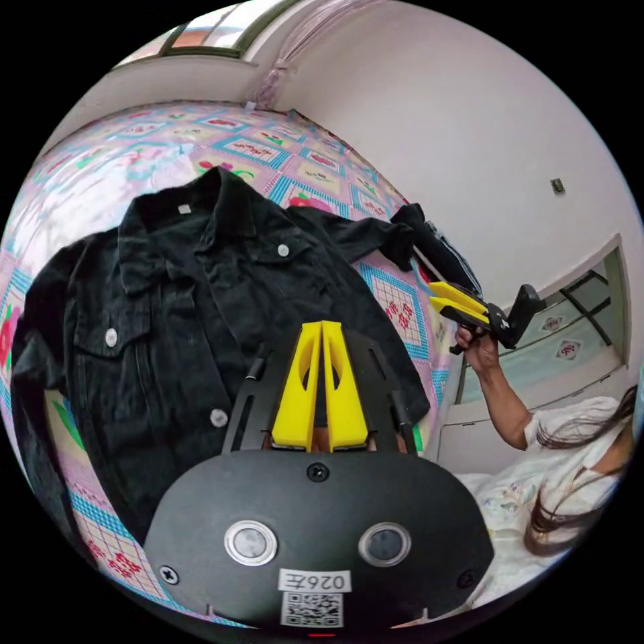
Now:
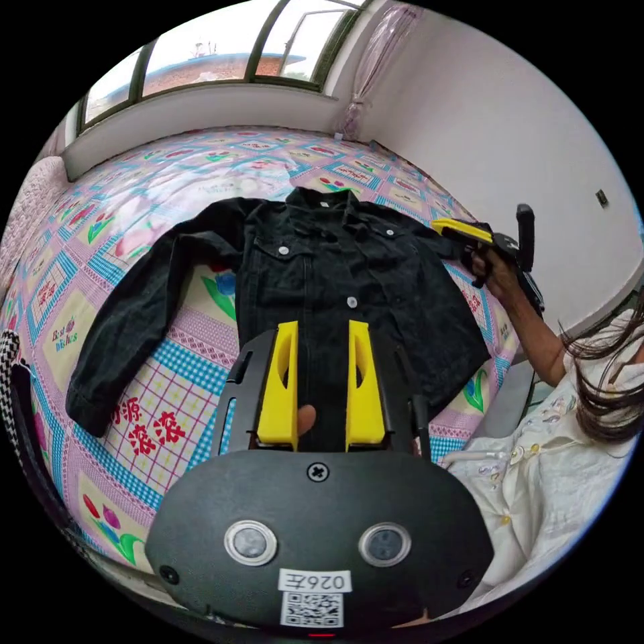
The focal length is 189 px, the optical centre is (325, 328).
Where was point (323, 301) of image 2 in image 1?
[179, 425]
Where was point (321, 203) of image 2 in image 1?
[180, 208]
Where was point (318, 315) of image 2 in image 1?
[178, 449]
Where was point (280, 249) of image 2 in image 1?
[107, 337]
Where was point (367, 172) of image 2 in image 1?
[273, 145]
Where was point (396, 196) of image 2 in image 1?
[307, 175]
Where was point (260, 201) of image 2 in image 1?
[86, 242]
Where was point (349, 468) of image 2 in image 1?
on the gripper
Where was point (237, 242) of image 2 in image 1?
[61, 338]
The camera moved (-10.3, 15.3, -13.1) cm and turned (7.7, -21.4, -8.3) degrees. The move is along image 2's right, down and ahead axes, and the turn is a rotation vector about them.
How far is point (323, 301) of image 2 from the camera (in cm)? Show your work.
In image 1: (179, 425)
Lens distortion: too large to triangulate
Depth ~ 31.8 cm
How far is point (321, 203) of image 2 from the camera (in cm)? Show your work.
In image 1: (180, 208)
Lens distortion: too large to triangulate
Depth ~ 44.6 cm
